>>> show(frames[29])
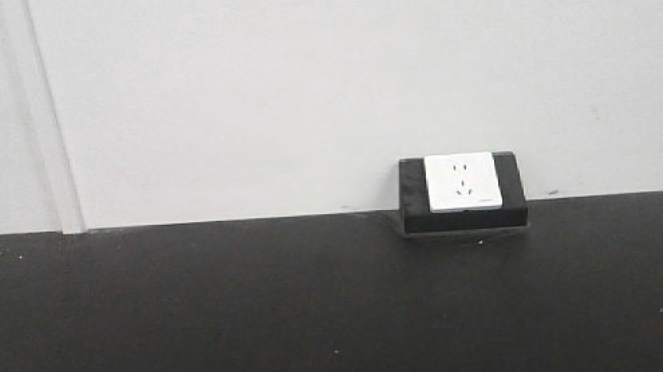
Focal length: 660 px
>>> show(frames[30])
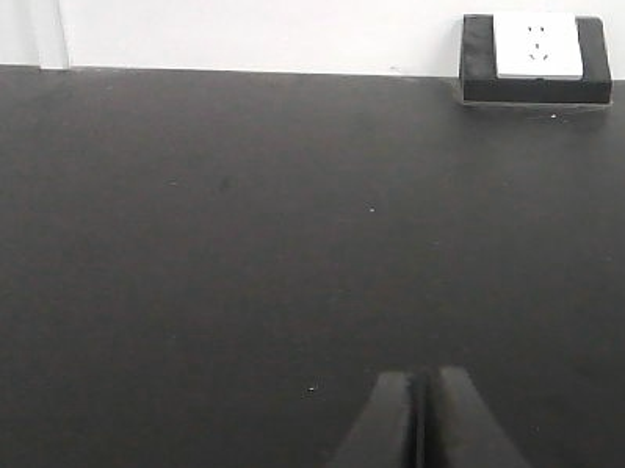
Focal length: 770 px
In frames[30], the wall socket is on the right.
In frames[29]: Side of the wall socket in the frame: right.
